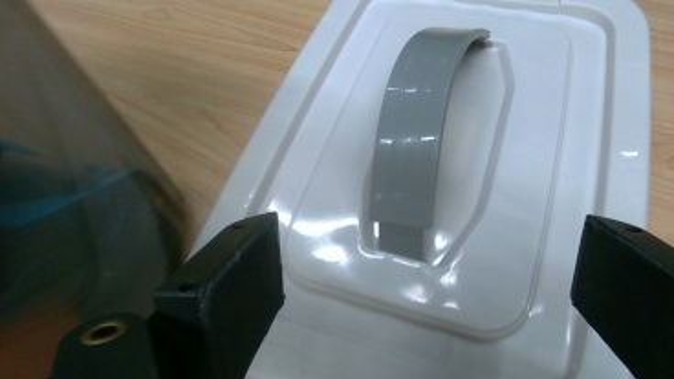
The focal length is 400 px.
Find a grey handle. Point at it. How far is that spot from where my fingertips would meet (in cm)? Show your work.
Where the fingertips would meet: pixel (418, 249), depth ≈ 11.2 cm
Grey handle: pixel (416, 156), depth ≈ 13.8 cm
Ahead = object depth − fingertip depth = 13.8 − 11.2 = 2.6 cm
Right of the fingertips ≈ 0.1 cm
Down from the fingertips ≈ -3.0 cm
Straight-line distance = √(ahead² + right² + down²) = √(2.6² + 0.1² + (-3.0)²) = 4.0 cm
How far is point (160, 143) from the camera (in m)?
0.201
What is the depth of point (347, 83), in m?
0.210
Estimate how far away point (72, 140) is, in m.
0.113
